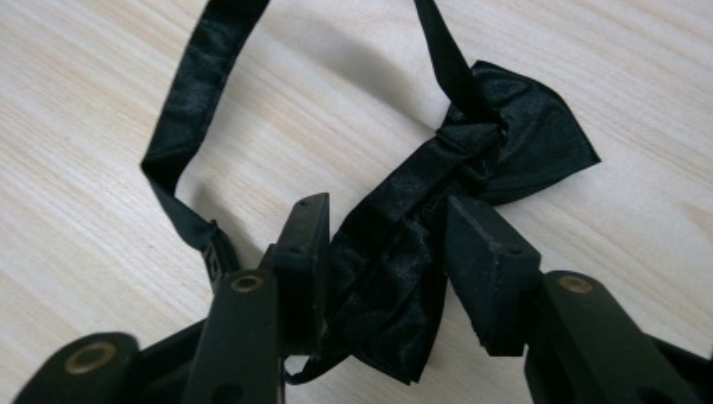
> what is distance of pixel [43, 125] to the camera
[A] 0.570 m [B] 0.286 m [C] 0.072 m [D] 0.144 m
D
> Pixel [276, 151] is how far from pixel [641, 218]?
[A] 0.043 m [B] 0.125 m [C] 0.073 m
B
> How far off is pixel [641, 218] from whoever took this picture?
[A] 0.119 m [B] 0.190 m
A
